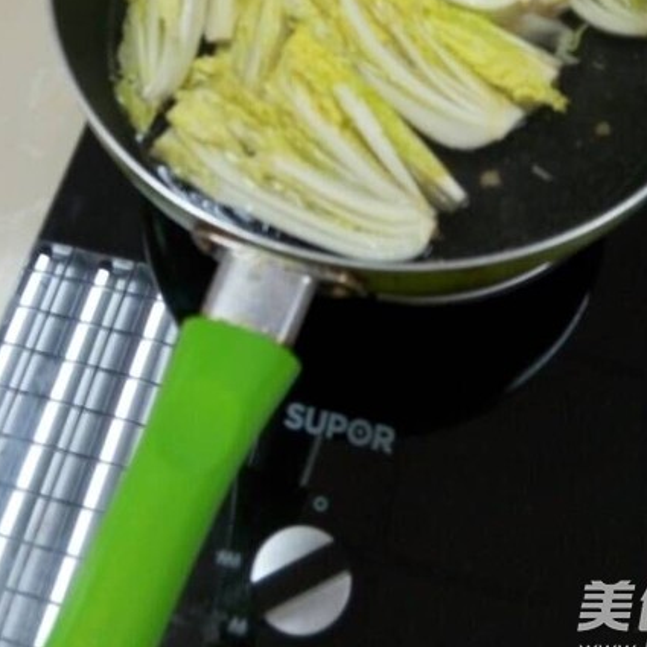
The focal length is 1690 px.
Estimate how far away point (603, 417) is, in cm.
70.4
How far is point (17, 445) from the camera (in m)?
0.694
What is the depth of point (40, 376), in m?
0.707
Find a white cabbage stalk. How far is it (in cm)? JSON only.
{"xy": [291, 174], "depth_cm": 74.2}
